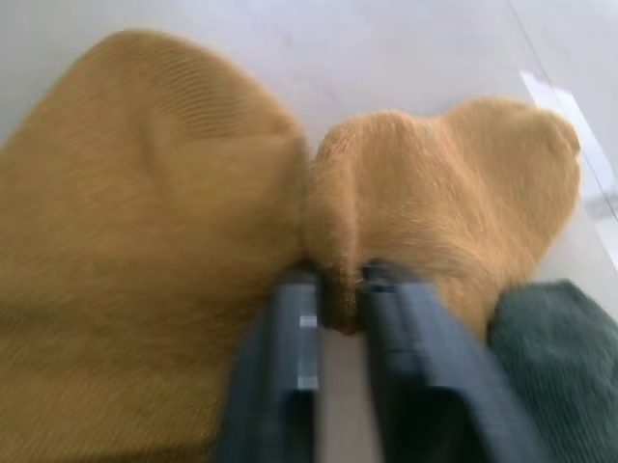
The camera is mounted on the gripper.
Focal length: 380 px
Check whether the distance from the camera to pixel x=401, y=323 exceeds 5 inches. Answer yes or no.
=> No
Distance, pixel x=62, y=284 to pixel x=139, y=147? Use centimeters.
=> Around 3.7 centimeters.
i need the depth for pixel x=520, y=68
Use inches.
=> Its depth is about 10.0 inches.
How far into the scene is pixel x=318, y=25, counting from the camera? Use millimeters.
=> About 160 millimeters from the camera.
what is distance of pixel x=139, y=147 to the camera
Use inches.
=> Roughly 3.7 inches.
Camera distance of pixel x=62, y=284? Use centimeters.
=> I'd say 7.6 centimeters.
